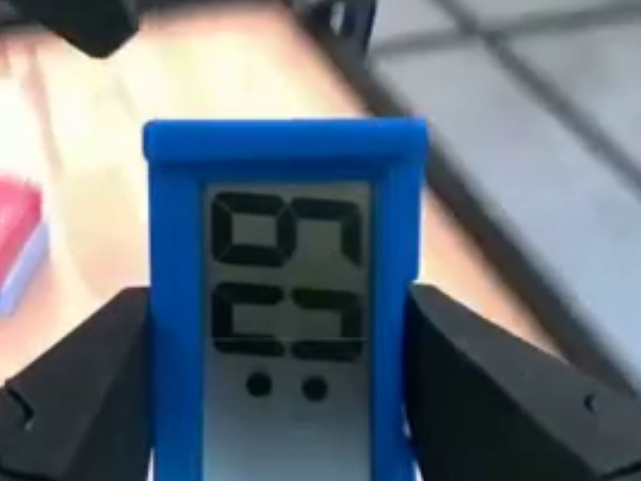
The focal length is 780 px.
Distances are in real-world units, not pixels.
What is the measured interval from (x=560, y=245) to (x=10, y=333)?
1.548 m

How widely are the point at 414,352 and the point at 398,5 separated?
239.8cm

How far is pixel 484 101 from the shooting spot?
211.1cm

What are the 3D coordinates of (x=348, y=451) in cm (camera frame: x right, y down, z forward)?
(0.3, 2.7, 10.5)

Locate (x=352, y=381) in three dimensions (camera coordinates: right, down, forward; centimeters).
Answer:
(0.4, 1.8, 10.4)

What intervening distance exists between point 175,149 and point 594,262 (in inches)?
70.46

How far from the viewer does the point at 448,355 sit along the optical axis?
9.0 centimetres

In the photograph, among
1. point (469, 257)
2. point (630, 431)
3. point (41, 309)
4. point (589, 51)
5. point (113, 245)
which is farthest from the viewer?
point (589, 51)

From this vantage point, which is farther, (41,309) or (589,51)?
(589,51)

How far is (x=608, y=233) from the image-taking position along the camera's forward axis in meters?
1.858

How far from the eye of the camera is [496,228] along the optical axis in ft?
1.675

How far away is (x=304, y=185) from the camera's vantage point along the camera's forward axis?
0.330 feet

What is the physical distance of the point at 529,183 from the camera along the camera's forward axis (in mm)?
1922

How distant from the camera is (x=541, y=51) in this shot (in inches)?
92.30

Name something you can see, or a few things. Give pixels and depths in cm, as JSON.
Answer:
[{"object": "blue clock", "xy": [285, 350], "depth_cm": 10.3}]

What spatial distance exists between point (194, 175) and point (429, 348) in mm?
35

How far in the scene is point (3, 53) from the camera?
562 millimetres

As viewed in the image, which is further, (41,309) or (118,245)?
(118,245)
